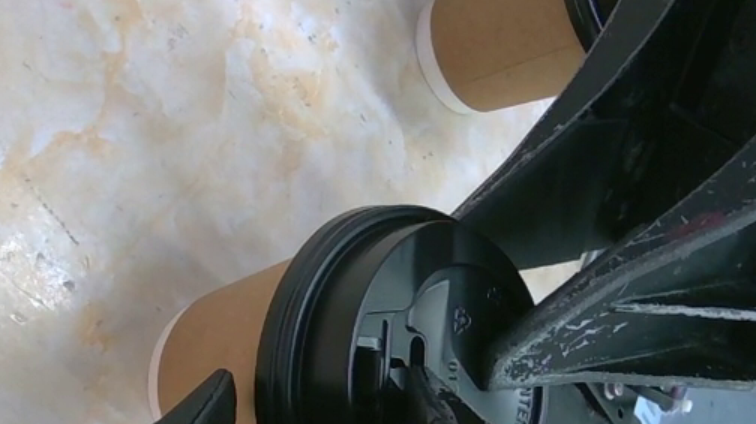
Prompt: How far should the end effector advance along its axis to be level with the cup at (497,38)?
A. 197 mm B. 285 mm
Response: A

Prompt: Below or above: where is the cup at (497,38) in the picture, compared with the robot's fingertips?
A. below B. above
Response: B

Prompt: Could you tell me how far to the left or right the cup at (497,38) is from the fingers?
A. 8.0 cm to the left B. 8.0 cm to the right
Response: B

